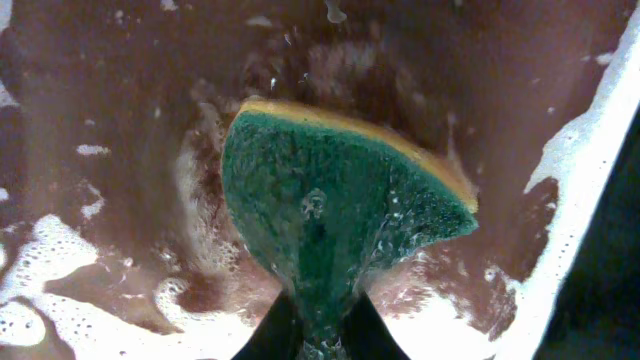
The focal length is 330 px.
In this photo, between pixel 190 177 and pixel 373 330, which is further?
pixel 190 177

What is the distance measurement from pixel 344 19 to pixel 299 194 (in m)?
0.05

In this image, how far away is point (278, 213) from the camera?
86 millimetres

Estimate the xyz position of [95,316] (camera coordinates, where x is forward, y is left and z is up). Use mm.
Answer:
(96, 68, -41)

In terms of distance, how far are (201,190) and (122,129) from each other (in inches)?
1.04

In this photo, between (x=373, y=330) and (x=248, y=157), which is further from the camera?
(x=248, y=157)

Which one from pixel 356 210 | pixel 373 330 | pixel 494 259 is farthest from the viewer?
pixel 494 259

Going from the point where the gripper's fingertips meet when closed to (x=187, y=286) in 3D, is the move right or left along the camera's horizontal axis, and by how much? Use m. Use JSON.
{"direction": "left", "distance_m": 0.040}

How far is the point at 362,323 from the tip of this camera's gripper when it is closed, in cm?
3.1

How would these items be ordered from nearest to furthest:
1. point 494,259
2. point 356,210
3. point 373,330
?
point 373,330 → point 356,210 → point 494,259

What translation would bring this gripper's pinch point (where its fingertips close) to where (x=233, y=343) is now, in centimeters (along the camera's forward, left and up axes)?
(0.6, 2.7, -1.7)

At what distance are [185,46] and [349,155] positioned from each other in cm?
5.1

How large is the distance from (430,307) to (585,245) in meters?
0.05

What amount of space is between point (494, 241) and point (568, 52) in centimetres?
6.0

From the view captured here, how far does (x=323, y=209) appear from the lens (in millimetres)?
83

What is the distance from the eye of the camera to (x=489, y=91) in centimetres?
9.3

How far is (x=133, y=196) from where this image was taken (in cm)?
9.3

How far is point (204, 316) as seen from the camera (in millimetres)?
99

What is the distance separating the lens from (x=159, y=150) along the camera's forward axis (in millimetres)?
90

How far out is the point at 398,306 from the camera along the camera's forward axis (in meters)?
0.10

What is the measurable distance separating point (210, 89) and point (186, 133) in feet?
0.05

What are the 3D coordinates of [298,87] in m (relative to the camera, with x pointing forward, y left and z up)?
(0.087, 0.006, 0.025)

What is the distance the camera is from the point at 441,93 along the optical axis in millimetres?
91

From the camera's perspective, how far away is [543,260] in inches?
4.07

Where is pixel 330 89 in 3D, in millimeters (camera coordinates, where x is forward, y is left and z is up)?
(87, -2, 24)
